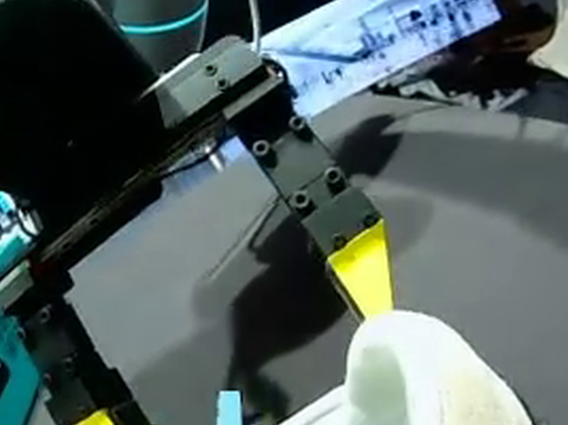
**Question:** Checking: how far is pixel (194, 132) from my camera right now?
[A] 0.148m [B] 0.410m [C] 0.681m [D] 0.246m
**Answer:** A

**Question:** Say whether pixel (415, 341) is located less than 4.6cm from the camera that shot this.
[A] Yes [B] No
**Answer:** B

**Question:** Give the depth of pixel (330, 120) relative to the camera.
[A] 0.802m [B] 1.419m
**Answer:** A

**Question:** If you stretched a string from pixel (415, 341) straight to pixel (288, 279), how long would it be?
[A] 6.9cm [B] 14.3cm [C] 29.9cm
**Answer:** C

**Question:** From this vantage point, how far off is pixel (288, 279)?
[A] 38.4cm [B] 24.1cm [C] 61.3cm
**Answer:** A

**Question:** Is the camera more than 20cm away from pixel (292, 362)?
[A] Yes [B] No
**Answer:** A

